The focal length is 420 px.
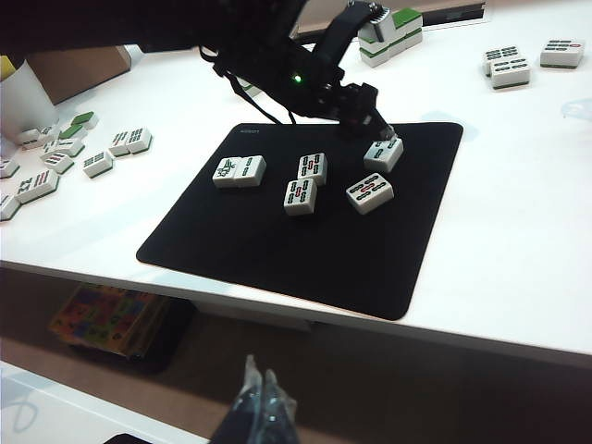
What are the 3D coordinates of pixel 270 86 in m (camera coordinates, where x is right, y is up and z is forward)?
(-0.031, 0.134, 0.421)

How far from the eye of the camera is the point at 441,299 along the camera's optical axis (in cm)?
38.5

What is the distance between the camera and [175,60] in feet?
3.234

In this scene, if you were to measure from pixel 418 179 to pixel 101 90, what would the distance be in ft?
2.781

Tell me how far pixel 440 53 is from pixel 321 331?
2.918 ft

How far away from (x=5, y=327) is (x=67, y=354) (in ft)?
1.388

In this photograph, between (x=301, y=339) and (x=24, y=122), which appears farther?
(x=301, y=339)

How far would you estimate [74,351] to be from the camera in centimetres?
154.0

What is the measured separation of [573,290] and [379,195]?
0.665ft

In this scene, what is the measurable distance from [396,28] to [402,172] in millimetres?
298

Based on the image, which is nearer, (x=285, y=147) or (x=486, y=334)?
(x=486, y=334)

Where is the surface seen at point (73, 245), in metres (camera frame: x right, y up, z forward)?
(-0.333, -0.037, 0.618)

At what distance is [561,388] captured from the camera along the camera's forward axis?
3.290 ft

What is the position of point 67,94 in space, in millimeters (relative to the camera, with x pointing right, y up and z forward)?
(-575, 309, 1037)

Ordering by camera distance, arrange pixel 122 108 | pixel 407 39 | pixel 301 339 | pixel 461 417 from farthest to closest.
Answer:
pixel 301 339 → pixel 461 417 → pixel 122 108 → pixel 407 39

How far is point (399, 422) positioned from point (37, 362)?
1.323 meters

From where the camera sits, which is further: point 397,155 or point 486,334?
point 397,155

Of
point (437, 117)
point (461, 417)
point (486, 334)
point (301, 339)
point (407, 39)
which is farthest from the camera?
point (301, 339)

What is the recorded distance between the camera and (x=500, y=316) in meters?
0.358

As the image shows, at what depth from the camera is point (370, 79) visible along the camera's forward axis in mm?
674

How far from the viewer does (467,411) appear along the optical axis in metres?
1.032

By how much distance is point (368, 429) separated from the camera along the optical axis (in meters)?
1.070

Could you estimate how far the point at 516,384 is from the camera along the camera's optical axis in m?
1.038
